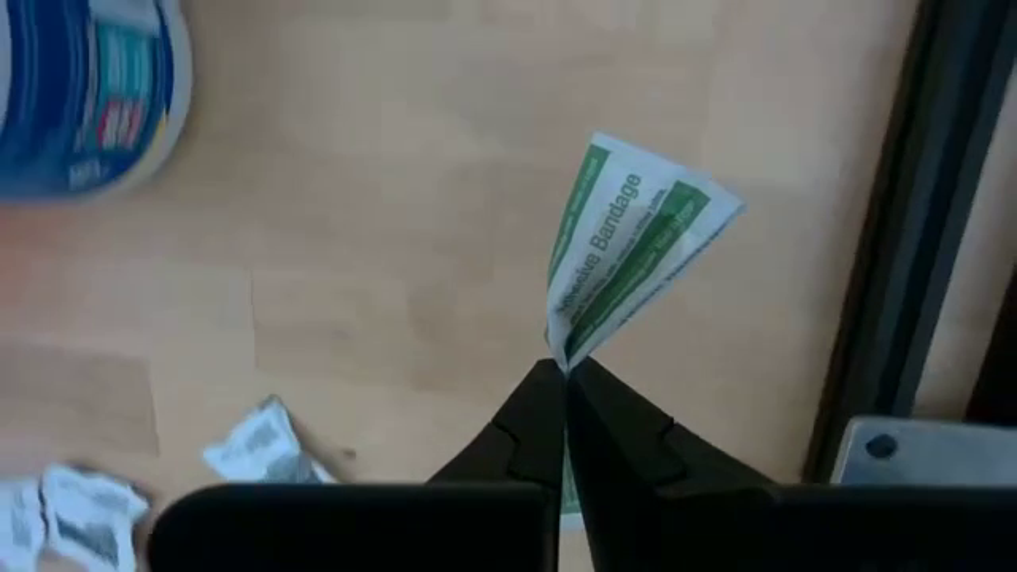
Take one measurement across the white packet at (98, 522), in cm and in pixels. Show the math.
Physical size ≈ 4.6 cm
Endpoints: (44, 512), (133, 530)
Size in the image = √((133 - 44)² + (530 - 512)²) = 91 px
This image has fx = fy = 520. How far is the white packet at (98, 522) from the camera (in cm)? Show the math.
Distance = focal length · physical size / size in the image = 520 · 4.6 / 91 = 26.3 cm
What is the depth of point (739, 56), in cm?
16.9
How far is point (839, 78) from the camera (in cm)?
16.7
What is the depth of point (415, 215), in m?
0.196
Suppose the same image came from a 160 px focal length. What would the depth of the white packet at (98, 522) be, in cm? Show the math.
Distance = focal length · physical size / size in the image = 160 · 4.6 / 91 = 8.1 cm
